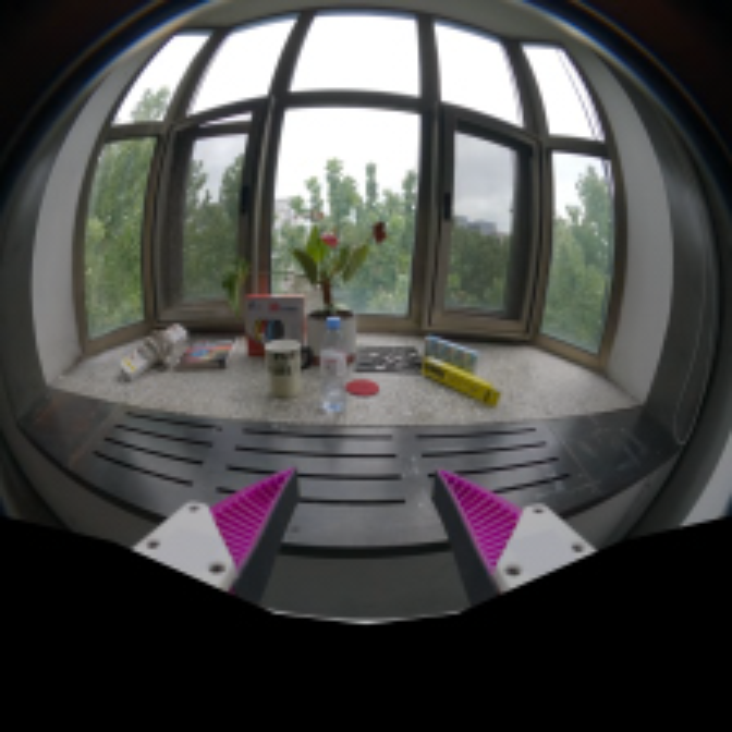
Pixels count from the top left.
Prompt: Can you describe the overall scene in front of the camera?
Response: A two-fingered gripper faces a speckled stone ledge beneath a wide bay window with green trees outside. A potted plant, a clear bottle, a cup-like container, several boxes and a few other small items sit on the ledge. A dark slotted panel runs along the front of it.

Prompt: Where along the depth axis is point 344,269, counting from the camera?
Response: Close to 89.0 cm.

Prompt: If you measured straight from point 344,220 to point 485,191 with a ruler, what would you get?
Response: The distance is about 67.4 cm.

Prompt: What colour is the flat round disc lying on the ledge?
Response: Red

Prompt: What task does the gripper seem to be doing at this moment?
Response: Approaching items, holding nothing yet

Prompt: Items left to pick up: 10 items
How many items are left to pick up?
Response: There are 10 items left to pick up.

